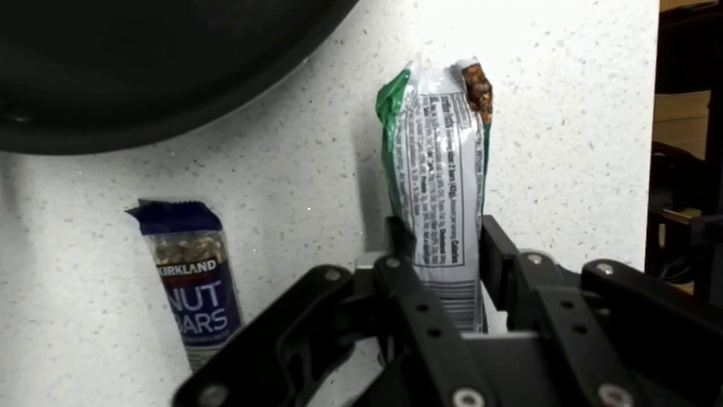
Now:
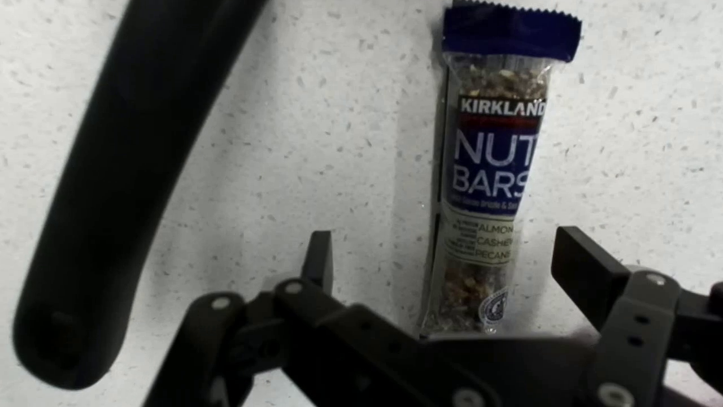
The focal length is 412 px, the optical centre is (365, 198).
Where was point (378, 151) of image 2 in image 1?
[133, 307]
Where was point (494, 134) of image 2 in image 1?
[183, 288]
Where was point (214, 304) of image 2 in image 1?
on the gripper
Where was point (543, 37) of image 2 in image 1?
[194, 218]
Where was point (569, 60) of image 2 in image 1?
[219, 228]
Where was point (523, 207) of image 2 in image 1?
hidden
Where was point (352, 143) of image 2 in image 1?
[111, 305]
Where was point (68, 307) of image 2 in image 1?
out of view
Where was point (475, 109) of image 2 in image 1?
[166, 273]
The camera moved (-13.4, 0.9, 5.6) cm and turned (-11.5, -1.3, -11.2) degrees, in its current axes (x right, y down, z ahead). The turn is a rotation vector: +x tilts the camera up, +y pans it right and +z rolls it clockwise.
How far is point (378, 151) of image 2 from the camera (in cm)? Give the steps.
In image 1: (133, 307)
Lens distortion: small
With the camera's turn undone = (133, 307) rotated by (11.5, 1.3, 11.2) degrees = (142, 177)
Parallax in x = 142 − 378 = -236 px
Pixels from centre = 142 − 365 = -223 px
Depth = (focal length × move right − pixels from centre × move ahead) / parallax = (412 × (-13.4) − (-223) × 5.6) / (-236) = (-5520.8 − (-1248.8)) / (-236) = -4272 / (-236) = 18.1 cm
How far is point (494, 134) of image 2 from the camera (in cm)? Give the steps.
In image 1: (183, 288)
Lens distortion: small
With the camera's turn undone = (183, 288) rotated by (11.5, 1.3, 11.2) degrees = (191, 169)
Parallax in x = 191 − 494 = -303 px
Pixels from centre = 191 − 365 = -174 px
Depth = (focal length × move right − pixels from centre × move ahead) / parallax = (412 × (-13.4) − (-174) × 5.6) / (-303) = (-5520.8 − (-974.4)) / (-303) = -4546.4 / (-303) = 15.0 cm
